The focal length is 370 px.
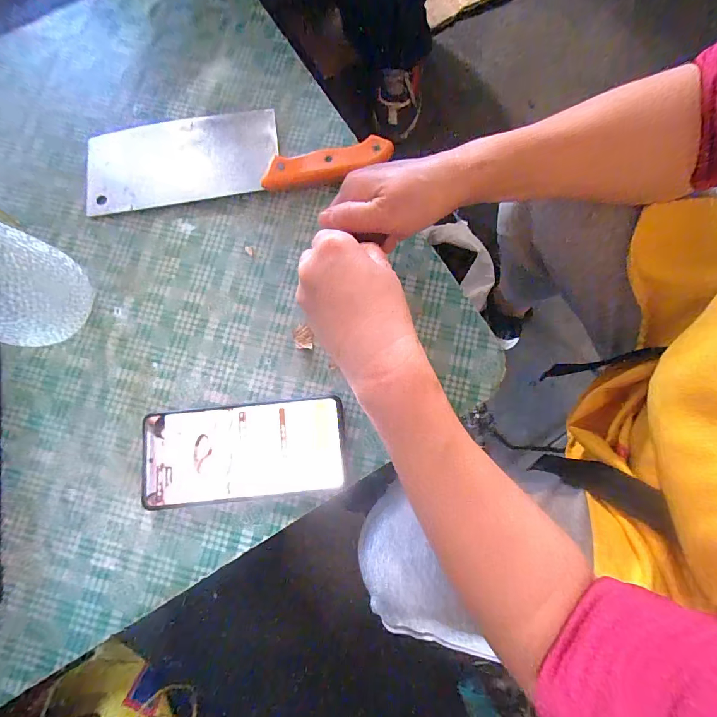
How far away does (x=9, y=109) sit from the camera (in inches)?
14.67

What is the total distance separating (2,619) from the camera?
29.0 cm

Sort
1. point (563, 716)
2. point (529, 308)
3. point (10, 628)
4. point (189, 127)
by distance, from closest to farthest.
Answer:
point (563, 716)
point (10, 628)
point (189, 127)
point (529, 308)

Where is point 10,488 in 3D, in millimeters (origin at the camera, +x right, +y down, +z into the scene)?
(-292, 110, 312)

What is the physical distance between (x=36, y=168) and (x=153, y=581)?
0.396 metres

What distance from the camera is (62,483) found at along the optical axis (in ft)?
1.018

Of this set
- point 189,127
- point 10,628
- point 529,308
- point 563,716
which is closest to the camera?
point 563,716

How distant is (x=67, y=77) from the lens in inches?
15.46

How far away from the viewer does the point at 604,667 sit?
0.556 ft

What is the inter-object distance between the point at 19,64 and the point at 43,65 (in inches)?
0.88

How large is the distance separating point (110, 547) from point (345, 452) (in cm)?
20.4

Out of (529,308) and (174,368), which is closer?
(174,368)

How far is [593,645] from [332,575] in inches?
28.14

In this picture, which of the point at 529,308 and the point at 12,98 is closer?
the point at 12,98

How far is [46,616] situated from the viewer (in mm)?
290

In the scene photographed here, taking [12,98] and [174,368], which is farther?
[12,98]

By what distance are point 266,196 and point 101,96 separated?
0.692 ft

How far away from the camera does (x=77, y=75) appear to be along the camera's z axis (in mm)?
395

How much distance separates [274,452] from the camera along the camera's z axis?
0.307 m

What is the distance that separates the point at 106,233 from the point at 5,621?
0.334 meters

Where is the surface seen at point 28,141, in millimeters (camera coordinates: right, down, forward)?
(-323, -212, 371)

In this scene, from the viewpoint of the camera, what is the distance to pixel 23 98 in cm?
37.7

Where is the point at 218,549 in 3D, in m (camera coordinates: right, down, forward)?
(-0.113, 0.154, 0.297)
